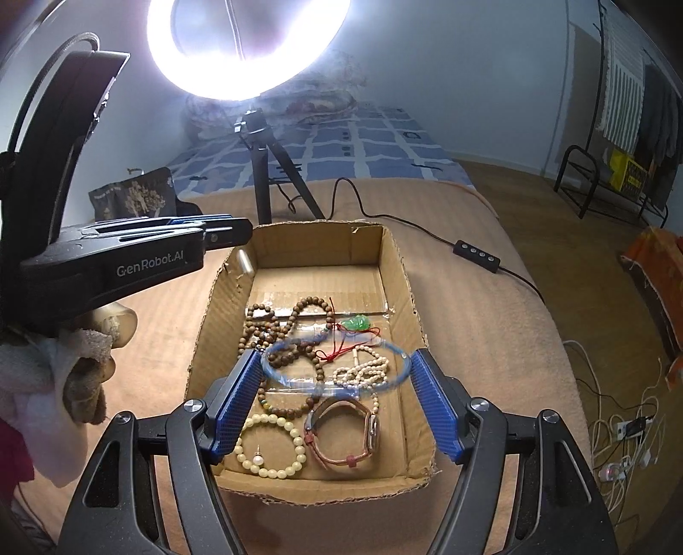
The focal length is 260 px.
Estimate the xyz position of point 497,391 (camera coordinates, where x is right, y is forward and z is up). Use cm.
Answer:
(15.7, 20.5, -10.6)

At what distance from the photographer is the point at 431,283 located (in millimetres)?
304

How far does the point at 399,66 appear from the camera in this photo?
1.041 meters

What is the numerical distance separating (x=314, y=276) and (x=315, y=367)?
0.116 metres

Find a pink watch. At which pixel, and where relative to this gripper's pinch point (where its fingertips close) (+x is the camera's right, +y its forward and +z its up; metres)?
[346,436], offset (0.007, 0.058, -0.087)

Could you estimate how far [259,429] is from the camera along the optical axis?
0.625 feet

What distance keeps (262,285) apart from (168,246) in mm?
224

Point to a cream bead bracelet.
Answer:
(273, 444)

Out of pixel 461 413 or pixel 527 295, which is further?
pixel 527 295

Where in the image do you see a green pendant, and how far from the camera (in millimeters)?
(357,321), 264 millimeters

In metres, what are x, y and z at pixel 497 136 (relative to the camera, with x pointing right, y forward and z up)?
(1.045, 1.268, 0.951)

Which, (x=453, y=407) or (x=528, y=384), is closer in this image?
(x=453, y=407)

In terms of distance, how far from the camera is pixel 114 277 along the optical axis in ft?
0.205

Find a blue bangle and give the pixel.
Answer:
(337,363)

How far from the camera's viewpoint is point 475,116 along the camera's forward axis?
120.4 cm

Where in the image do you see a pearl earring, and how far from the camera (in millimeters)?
(258, 460), 169 millimeters

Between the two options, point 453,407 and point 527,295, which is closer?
point 453,407

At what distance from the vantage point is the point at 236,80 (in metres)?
0.211

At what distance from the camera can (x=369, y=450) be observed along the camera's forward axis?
0.158 meters

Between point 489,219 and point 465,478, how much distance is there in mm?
463

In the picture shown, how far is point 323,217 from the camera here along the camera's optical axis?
393 millimetres

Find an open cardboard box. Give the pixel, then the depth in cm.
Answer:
(407, 300), 22.0 cm

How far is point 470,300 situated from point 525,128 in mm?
1752
